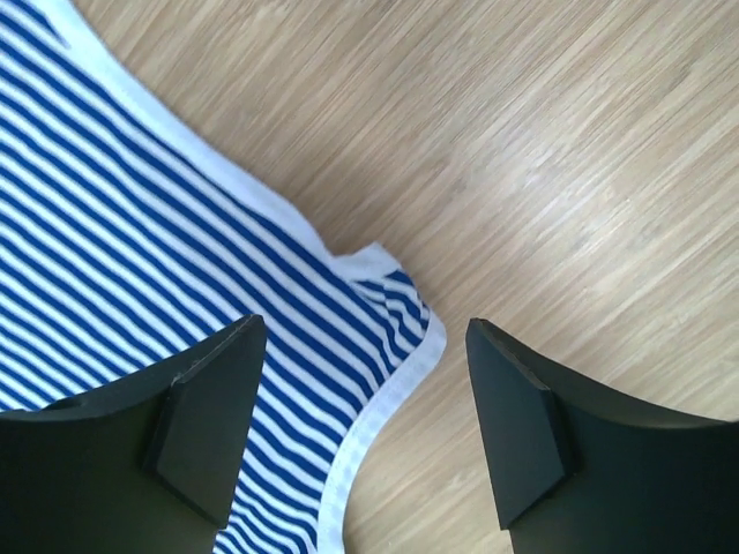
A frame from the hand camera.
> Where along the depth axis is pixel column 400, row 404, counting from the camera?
Approx. 20.1 cm.
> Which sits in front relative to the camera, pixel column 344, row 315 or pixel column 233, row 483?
Pixel column 233, row 483.
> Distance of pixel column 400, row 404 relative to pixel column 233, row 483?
Approx. 9.3 cm.
